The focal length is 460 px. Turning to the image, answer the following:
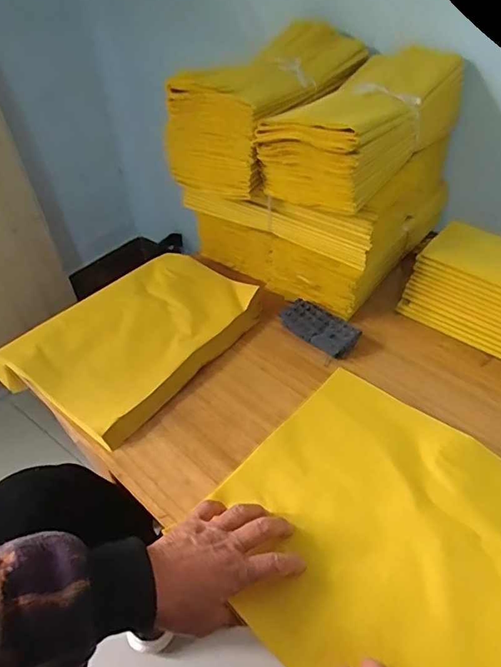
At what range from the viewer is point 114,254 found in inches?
53.17

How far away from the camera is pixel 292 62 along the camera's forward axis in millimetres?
641

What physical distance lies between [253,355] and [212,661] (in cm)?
53.3

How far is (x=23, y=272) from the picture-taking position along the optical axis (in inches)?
43.18

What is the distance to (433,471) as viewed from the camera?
1.568 feet

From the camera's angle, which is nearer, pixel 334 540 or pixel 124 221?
pixel 334 540

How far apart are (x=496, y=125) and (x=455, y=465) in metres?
0.691

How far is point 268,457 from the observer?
49.6cm

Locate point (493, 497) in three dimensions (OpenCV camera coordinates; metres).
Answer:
(0.243, 0.164, 0.454)

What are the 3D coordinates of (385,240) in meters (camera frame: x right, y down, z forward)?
(0.185, -0.127, 0.623)

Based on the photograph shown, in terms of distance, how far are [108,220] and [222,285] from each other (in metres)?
0.829

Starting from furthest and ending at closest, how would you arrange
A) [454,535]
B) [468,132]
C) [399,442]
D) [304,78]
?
[468,132]
[304,78]
[399,442]
[454,535]

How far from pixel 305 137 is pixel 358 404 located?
1.024 feet

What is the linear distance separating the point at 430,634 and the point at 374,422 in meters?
0.207

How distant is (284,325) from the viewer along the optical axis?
0.638 meters

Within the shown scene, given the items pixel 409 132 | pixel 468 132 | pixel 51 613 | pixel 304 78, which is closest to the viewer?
pixel 51 613

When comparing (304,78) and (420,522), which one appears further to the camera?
(304,78)

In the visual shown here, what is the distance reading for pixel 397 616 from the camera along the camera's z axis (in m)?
0.392

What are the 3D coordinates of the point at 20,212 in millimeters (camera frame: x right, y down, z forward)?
(-514, -271, 1028)

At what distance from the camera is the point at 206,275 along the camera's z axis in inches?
26.78

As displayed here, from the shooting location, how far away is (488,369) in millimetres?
585

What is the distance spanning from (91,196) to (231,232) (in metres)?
0.813
